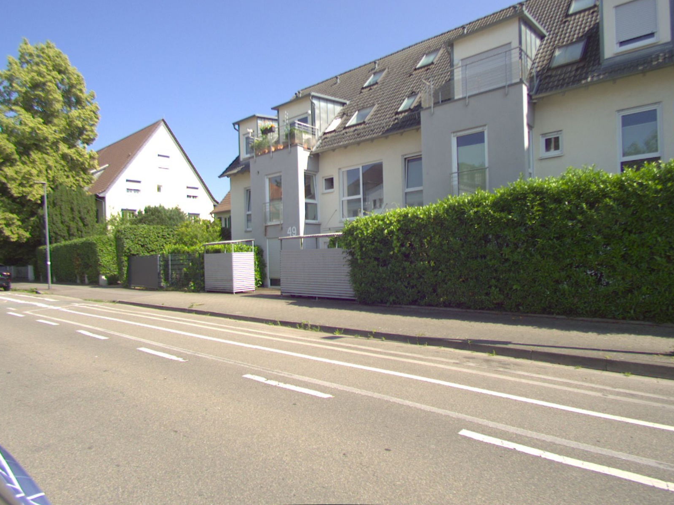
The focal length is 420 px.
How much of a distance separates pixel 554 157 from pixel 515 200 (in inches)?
225

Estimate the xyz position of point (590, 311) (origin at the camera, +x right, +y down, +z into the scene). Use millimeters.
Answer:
(4955, 1123, 8254)

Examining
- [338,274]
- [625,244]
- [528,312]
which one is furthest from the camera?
[338,274]

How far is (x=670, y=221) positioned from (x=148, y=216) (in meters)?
37.1

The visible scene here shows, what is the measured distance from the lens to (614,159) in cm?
1221

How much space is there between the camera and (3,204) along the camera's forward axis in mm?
31460

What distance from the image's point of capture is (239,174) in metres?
23.0

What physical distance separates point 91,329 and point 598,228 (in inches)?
443

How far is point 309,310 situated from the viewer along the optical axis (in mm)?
11995

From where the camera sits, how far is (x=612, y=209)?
780 cm

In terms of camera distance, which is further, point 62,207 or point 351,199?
point 62,207

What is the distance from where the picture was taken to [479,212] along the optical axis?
9378 millimetres

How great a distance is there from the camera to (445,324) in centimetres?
912

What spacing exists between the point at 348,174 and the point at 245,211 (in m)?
7.08

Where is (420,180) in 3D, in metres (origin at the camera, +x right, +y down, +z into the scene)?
(3.29, -2.78, 16.61)

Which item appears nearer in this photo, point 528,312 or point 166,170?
point 528,312

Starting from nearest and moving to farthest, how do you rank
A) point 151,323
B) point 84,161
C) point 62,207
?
point 151,323 → point 62,207 → point 84,161

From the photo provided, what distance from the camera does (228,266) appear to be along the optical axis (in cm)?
1631

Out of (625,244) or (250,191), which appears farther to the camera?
(250,191)

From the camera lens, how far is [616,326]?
7.95 m

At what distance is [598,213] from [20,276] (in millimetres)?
43015

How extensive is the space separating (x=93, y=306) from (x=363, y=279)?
12.3 m

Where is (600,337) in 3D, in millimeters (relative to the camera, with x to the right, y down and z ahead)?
(4580, 1440, 7354)
